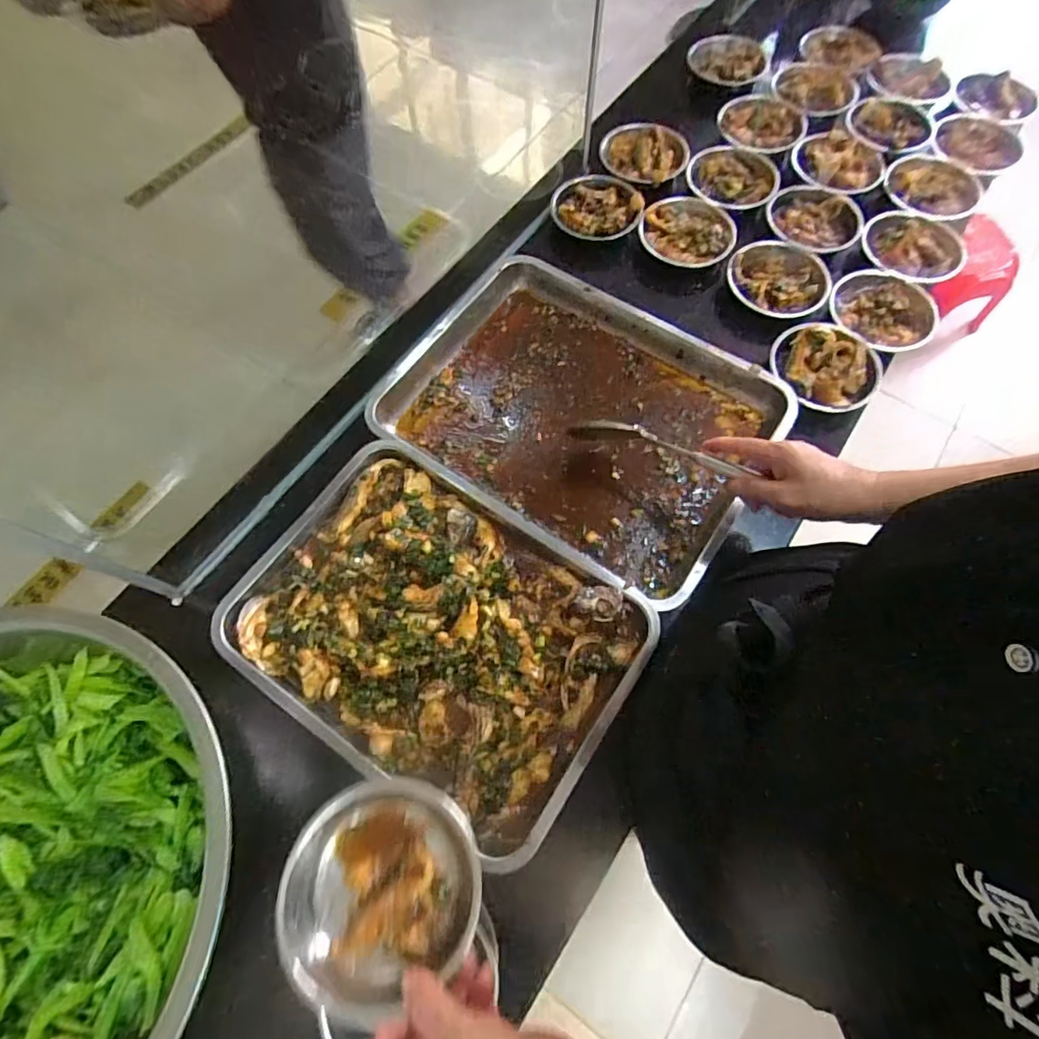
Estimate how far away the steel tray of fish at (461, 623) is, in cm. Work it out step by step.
Endpoints: (280, 535), (585, 770)
True size ≈ 40.7 cm
Size in pixels = sqrt((585 - 280)^2 + (770 - 535)^2) = 385 px
Focal length ≈ 540 px
Distance from the camera = focal length * true size / size in pixels = 540 * 40.7 / 385 = 57.1 cm
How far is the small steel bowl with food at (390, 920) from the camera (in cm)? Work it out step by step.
Endpoints: (373, 779), (373, 1030)
True size ≈ 18.3 cm
Size in pixels = 1030 - 779 = 251 px
Distance from the camera = focal length * true size / size in pixels = 540 * 18.3 / 251 = 39.4 cm
